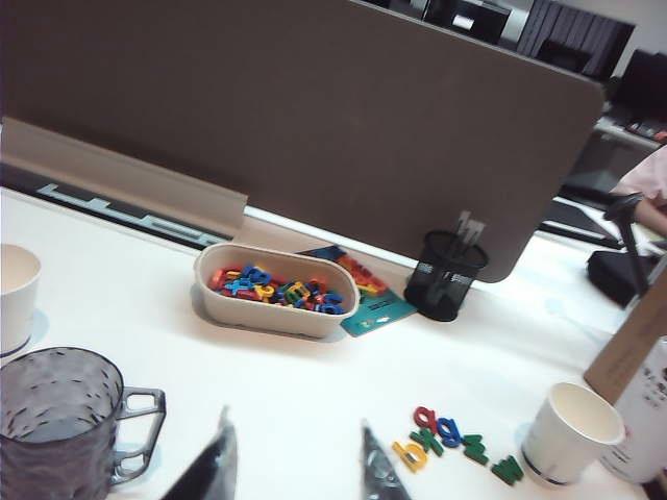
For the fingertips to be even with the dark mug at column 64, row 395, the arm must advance 6.5 inches.
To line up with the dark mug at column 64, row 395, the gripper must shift left.
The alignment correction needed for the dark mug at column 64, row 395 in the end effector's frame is 7.4 inches left and 7.2 inches down.
